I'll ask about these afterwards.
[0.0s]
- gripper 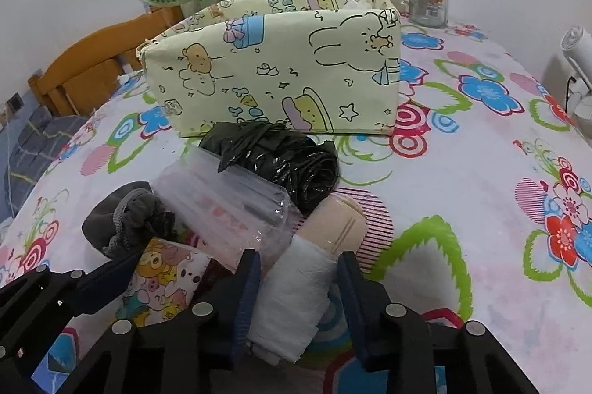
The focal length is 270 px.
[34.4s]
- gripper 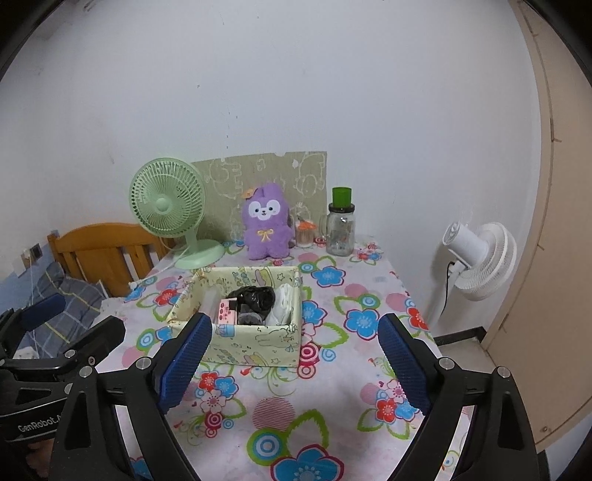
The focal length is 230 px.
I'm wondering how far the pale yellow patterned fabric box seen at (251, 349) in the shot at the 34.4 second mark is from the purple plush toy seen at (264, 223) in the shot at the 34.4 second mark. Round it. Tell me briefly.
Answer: Best guess: 39 centimeters.
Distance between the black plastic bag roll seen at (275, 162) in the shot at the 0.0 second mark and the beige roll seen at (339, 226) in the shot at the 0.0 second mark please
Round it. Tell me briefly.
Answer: 5 centimeters
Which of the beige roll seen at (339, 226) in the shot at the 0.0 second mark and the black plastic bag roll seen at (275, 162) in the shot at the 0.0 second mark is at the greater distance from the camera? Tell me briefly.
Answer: My answer is the black plastic bag roll.
